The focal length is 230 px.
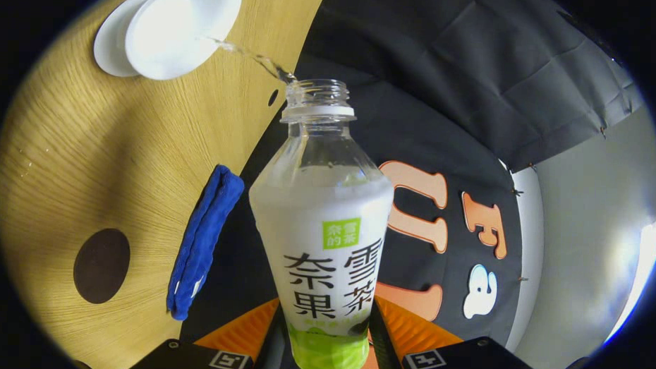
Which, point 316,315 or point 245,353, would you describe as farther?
point 316,315

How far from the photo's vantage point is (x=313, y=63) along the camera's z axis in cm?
62.6

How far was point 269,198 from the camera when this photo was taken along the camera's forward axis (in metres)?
0.08

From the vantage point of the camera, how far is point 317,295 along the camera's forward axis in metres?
0.09

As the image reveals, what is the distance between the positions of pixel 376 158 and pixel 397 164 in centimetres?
7.2

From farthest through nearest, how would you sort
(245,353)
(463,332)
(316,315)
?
(463,332), (316,315), (245,353)

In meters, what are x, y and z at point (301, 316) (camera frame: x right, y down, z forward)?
(-0.013, 0.074, 0.094)

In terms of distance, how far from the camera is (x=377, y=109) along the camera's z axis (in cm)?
65.2

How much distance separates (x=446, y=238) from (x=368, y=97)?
56.1cm

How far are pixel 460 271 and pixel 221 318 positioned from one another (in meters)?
0.74

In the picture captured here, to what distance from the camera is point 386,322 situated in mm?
95

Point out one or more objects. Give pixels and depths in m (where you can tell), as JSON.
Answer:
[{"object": "saucer", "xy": [108, 51]}, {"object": "labelled bottle", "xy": [324, 236], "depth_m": 0.075}, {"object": "cup", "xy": [166, 27]}]

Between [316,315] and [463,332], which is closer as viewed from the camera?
[316,315]

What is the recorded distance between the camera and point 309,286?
0.08 m

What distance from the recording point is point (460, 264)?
63.1cm

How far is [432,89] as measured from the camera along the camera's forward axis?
68.3 centimetres

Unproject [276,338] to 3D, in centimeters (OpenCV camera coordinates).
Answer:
(-2.6, 8.8, 8.8)
